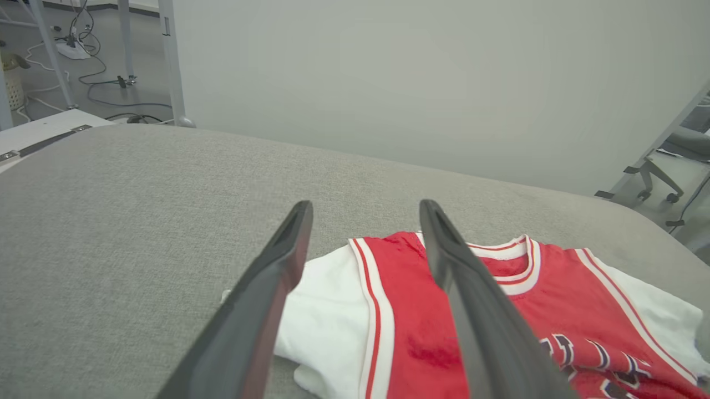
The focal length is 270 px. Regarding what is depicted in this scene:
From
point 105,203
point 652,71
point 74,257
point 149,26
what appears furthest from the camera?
point 149,26

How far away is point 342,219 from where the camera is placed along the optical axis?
29.8 centimetres

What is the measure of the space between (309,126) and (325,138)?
50mm

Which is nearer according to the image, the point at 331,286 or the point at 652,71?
the point at 331,286

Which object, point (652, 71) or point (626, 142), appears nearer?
point (652, 71)

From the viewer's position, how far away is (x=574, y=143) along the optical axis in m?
0.672

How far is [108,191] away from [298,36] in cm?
43.0

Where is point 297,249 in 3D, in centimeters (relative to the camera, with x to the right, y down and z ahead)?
(-1.8, 1.8, 8.3)

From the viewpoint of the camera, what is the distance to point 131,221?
0.786 feet

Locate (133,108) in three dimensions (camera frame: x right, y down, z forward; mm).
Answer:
(-910, -341, 1086)

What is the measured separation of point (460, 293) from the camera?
71 mm

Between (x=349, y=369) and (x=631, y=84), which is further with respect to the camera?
(x=631, y=84)

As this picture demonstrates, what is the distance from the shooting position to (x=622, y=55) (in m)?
0.543

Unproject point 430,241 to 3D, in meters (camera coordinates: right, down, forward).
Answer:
(0.025, 0.017, 0.089)

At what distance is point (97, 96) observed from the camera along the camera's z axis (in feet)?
3.619

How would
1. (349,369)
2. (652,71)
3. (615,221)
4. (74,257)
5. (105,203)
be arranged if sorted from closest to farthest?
(349,369)
(74,257)
(105,203)
(615,221)
(652,71)

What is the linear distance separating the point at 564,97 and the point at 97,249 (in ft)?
2.731

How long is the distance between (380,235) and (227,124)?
534 mm

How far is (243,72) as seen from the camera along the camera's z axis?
0.575 meters

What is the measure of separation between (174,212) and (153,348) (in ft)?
0.416

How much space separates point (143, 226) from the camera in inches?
9.33

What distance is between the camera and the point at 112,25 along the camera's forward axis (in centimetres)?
199.7

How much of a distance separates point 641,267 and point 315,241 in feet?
1.513
